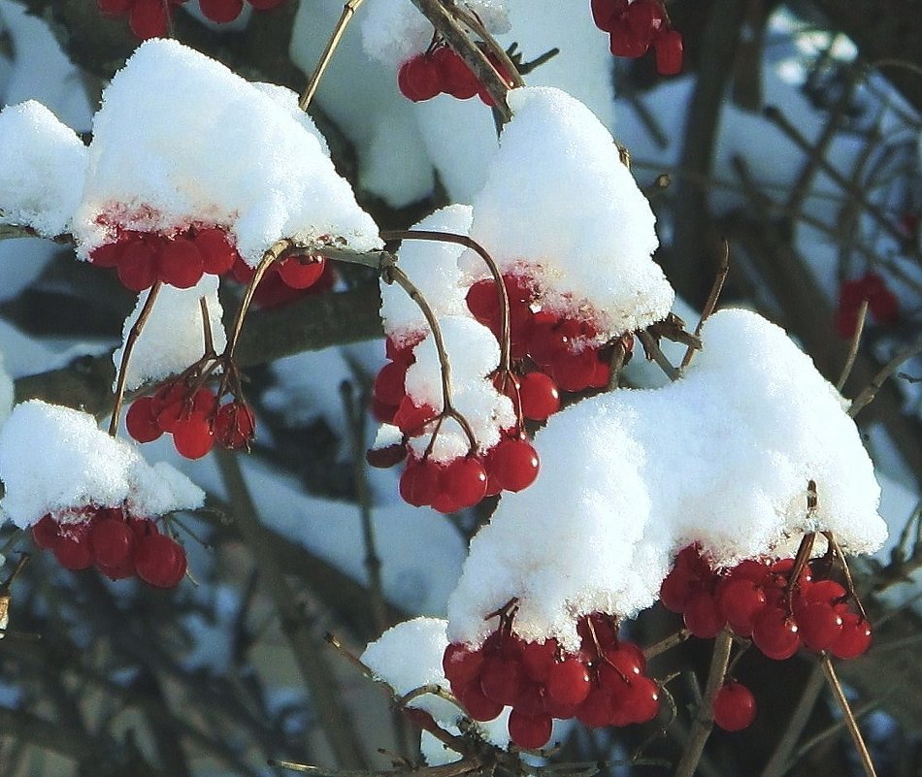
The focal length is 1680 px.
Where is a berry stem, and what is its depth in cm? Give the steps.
Position in the image: (439, 347)
Opposite edges: (398, 268), (474, 450)
Size in the image = √((474 - 398)² + (450 - 268)²) = 197 px
Real size ≈ 3.6 cm
Depth = focal length × real size / size in the image = 1680 × 3.6 / 197 = 30.7 cm
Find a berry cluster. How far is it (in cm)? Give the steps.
Position in the image: (552, 681)
Opposite edges: (447, 679), (655, 683)
Size in the image = √((655 - 447)² + (683 - 679)²) = 208 px
Real size ≈ 3.9 cm
Depth = focal length × real size / size in the image = 1680 × 3.9 / 208 = 31.5 cm
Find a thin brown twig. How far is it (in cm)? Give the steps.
Position in the image: (126, 356)
Opposite edges: (109, 434), (153, 284)
Size in the image = √((153 - 109)² + (434 - 284)²) = 156 px
Real size ≈ 3.1 cm
Depth = focal length × real size / size in the image = 1680 × 3.1 / 156 = 33.4 cm
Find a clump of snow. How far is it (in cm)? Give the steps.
Position in the image: (674, 485)
Opposite edges: (448, 605), (840, 400)
Size in the image = √((840 - 448)² + (605 - 400)²) = 442 px
Real size ≈ 8.5 cm
Depth = focal length × real size / size in the image = 1680 × 8.5 / 442 = 32.3 cm
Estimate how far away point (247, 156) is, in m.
0.31
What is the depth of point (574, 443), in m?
0.32
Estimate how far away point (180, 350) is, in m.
0.39
